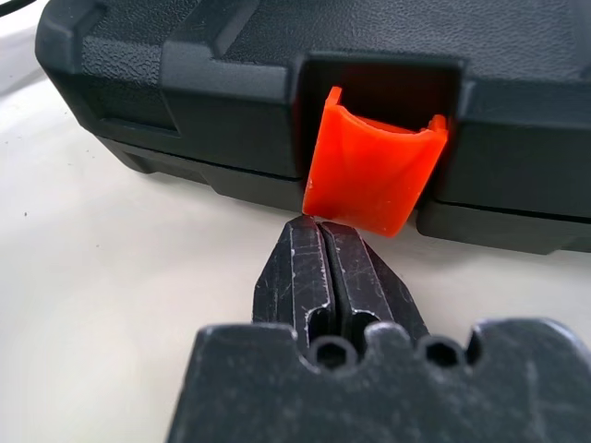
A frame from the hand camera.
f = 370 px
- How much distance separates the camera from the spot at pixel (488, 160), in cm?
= 7.9
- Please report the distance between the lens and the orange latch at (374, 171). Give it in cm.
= 7.8
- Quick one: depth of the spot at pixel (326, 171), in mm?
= 84
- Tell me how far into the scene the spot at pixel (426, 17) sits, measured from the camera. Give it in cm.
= 8.3
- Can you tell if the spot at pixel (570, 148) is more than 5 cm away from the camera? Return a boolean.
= True
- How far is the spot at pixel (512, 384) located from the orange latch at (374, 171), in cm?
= 4.8
